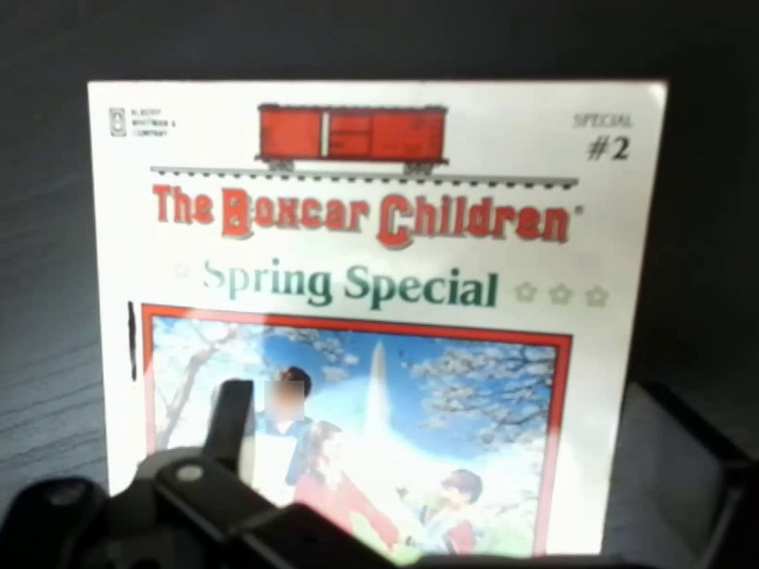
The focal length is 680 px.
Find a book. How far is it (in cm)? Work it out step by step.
Pixel: (371, 235)
Endpoints: (102, 322), (631, 321)
Apparent size = sqrt((631 - 102)^2 + (322 - 321)^2) = 529 px
True size ≈ 14.1 cm
Depth = focal length * true size / apparent size = 680 * 14.1 / 529 = 18.1 cm
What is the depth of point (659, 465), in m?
0.143
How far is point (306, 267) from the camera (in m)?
0.177
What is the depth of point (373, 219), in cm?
17.0
